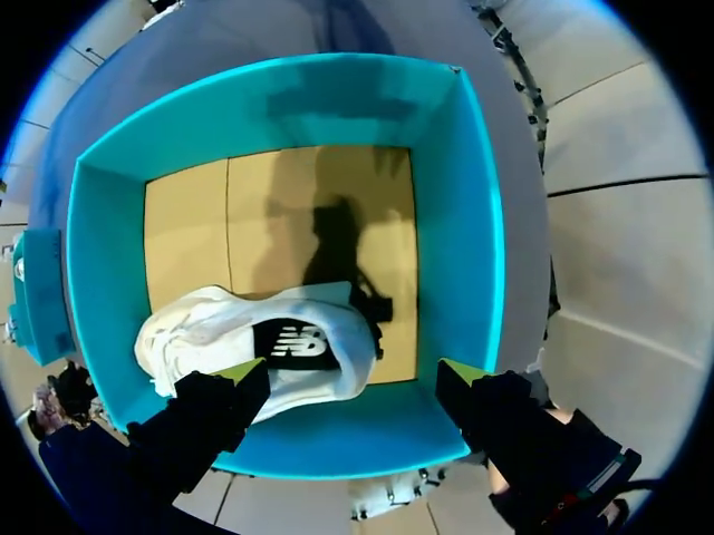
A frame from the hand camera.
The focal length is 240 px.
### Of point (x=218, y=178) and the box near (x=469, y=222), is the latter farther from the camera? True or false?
false

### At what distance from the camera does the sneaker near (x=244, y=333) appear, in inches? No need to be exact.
Depth: 6 inches.

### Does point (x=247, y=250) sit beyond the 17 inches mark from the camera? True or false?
false

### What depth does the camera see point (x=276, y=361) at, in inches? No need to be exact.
Point (x=276, y=361) sits about 8 inches away.

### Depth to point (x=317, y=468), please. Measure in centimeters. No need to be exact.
It's about 13 centimeters away.

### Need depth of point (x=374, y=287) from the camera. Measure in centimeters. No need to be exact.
Close to 25 centimeters.

